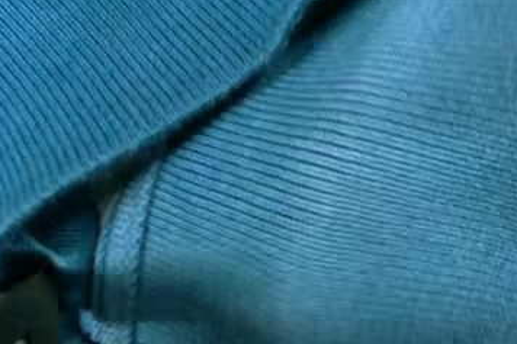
Input: Before grasping the blue fabric located at (355, 74), what lateral and vertical alignment move is needed, in mm? No need to be exact.
Output: right by 18 millimeters, then up by 39 millimeters
